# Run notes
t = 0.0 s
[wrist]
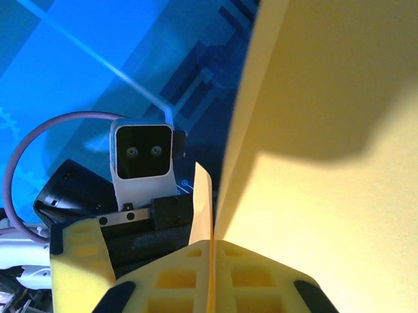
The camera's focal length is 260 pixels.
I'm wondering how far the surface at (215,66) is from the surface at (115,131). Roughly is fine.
23 inches
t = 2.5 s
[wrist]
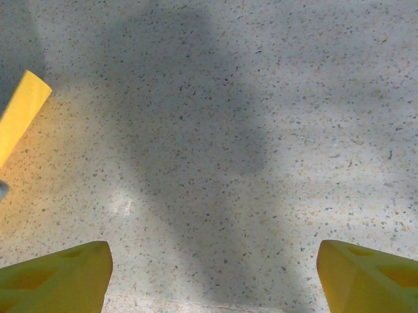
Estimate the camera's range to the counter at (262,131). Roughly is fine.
10 inches
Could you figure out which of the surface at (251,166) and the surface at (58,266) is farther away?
The surface at (251,166)
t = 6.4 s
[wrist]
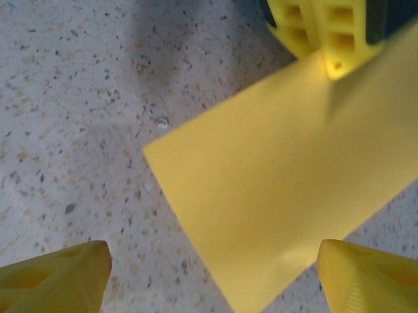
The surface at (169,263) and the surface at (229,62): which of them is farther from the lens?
The surface at (229,62)
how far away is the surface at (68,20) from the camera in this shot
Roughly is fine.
5 inches
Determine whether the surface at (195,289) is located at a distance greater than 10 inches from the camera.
No
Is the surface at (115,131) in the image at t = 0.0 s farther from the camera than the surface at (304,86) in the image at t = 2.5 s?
No
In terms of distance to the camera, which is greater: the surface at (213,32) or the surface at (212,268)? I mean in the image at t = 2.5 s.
The surface at (213,32)
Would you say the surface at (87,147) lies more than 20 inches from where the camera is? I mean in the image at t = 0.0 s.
Yes
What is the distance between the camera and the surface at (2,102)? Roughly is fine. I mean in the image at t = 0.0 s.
19 inches
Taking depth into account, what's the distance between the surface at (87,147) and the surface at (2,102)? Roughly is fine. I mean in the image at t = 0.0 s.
7 inches
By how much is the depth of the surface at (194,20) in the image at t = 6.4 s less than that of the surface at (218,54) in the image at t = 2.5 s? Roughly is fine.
5 inches
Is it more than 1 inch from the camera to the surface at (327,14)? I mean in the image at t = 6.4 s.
Yes
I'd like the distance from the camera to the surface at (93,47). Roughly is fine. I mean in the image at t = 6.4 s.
5 inches
